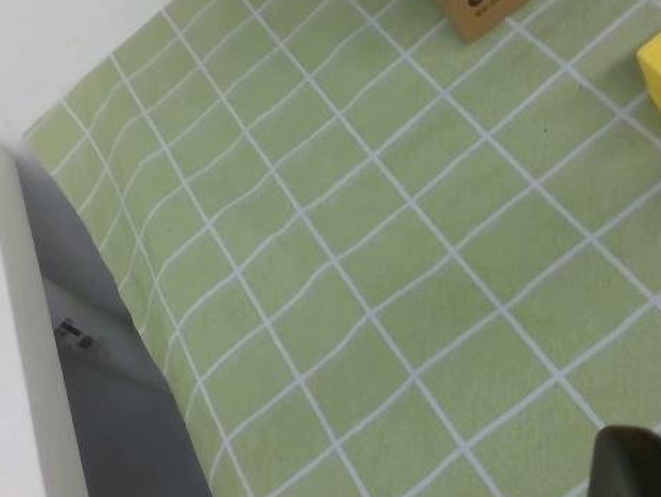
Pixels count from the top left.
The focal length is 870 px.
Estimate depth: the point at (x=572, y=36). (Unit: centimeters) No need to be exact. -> 44 centimetres, roughly.
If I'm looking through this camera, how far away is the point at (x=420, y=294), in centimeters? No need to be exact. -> I'd estimate 41 centimetres.
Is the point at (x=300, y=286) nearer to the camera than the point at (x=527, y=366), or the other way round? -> I'd say the point at (x=527, y=366).
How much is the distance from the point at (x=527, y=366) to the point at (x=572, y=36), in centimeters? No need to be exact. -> 17 centimetres
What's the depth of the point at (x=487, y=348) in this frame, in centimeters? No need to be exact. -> Somewhere near 38 centimetres.
